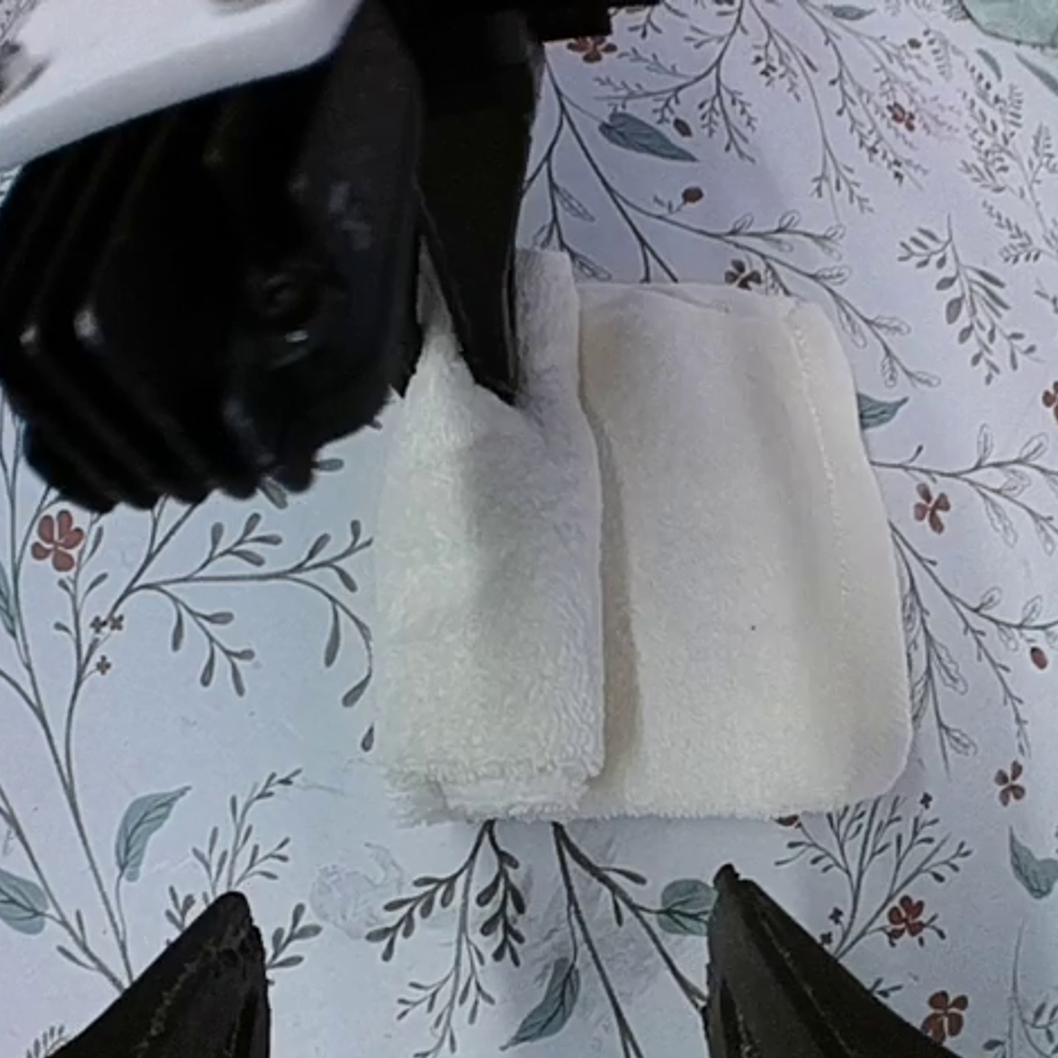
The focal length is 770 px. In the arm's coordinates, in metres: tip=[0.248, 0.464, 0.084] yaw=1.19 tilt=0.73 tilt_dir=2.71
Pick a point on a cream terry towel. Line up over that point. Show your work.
Cream terry towel: at (721, 586)
Going straight down, the gripper lands at: (471, 857)
Error right in the image ≈ 0.056 m
Error up in the image ≈ 0.058 m
Image right, in the arm's axes = (cos(yaw), sin(yaw)) = (cos(1.19), sin(1.19)) = (0.372, 0.928)
Image up, in the arm's axes = (-sin(yaw), cos(yaw)) = (-0.928, 0.372)
Move = error right * image right + error up * image up = 0.056 * (0.372, 0.928) + 0.058 * (-0.928, 0.372) = (-0.033, 0.074) m
Goal = tip + move = (0.248, 0.464) + (-0.033, 0.074) = (0.215, 0.538) m
Distance to move = sqrt((-0.033)^2 + 0.074^2) = 0.081 m
Lined up before moving (within 0.02 m)? 0.081 >= 0.02, so no
